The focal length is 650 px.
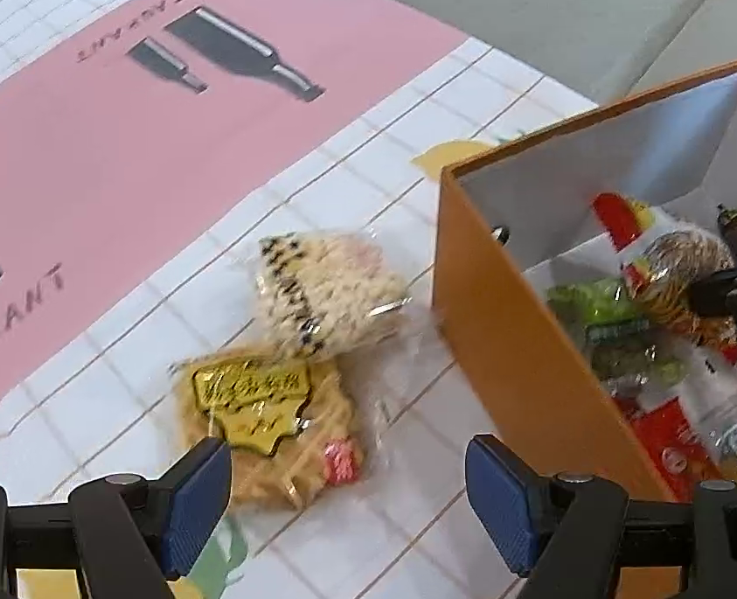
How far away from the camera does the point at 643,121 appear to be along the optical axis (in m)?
0.29

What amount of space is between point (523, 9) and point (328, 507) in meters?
0.43

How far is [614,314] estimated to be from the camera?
0.995 feet

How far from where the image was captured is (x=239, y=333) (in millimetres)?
353

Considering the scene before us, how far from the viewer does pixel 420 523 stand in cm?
29.4

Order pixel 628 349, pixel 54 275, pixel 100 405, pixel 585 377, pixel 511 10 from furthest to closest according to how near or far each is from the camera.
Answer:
pixel 511 10
pixel 54 275
pixel 100 405
pixel 628 349
pixel 585 377

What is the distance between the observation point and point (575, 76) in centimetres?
45.8

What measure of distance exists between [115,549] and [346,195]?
339 mm

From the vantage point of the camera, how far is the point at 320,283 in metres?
0.33

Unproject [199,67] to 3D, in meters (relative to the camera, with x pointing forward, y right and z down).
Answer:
(0.478, -0.132, -0.182)

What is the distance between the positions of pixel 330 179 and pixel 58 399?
0.698ft

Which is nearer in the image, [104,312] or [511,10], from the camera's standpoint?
[104,312]

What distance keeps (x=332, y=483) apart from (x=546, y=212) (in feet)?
0.55

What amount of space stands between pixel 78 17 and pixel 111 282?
332 millimetres

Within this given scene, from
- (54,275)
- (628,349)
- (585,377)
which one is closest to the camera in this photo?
(585,377)

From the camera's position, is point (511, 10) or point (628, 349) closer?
point (628, 349)

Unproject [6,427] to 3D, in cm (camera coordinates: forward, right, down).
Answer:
(32.5, -20.5, 7.3)

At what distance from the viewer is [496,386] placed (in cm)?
29.7

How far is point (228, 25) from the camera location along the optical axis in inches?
19.93

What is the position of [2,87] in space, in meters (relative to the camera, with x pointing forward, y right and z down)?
(0.493, -0.325, -0.189)

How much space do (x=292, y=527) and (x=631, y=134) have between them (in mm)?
252

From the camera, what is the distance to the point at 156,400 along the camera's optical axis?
33.3cm

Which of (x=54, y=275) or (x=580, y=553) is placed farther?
(x=54, y=275)
